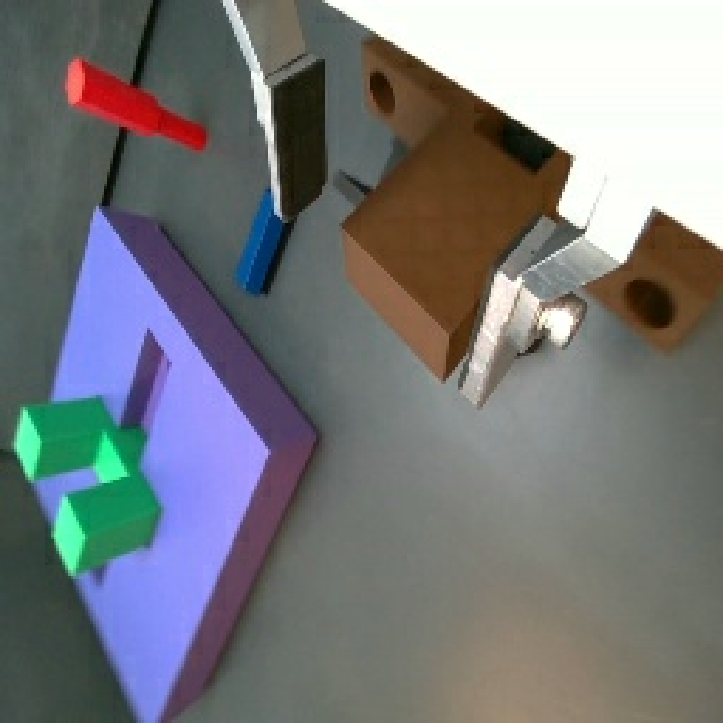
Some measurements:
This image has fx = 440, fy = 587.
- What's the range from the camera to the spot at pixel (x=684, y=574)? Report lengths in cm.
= 20.4
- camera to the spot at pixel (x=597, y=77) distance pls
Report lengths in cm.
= 6.3
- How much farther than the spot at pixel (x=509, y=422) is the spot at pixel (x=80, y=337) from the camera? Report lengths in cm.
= 13.6
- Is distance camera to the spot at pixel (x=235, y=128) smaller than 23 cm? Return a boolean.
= False
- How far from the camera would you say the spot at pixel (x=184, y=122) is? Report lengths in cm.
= 34.8
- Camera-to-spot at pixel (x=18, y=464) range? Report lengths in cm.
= 51.8
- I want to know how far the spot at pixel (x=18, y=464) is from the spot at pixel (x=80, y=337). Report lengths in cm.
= 23.6
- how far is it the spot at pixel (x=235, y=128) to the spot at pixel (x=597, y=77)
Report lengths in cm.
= 33.0
